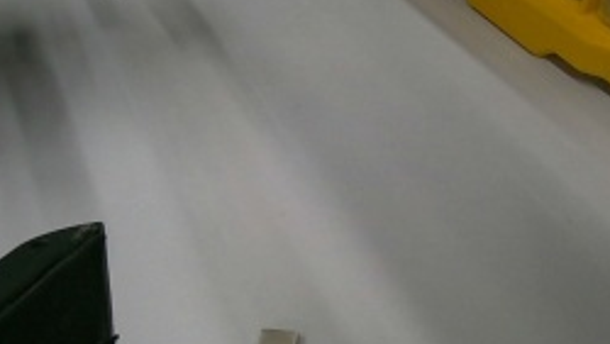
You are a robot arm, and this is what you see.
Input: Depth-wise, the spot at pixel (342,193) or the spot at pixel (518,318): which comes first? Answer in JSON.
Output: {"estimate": "spot at pixel (518,318)"}
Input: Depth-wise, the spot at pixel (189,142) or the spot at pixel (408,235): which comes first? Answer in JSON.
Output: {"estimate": "spot at pixel (408,235)"}
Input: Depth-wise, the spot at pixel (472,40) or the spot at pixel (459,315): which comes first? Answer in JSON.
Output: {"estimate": "spot at pixel (459,315)"}
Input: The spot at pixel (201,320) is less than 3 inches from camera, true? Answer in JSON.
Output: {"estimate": false}
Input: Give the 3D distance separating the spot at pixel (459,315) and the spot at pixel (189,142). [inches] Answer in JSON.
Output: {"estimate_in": 5.4}
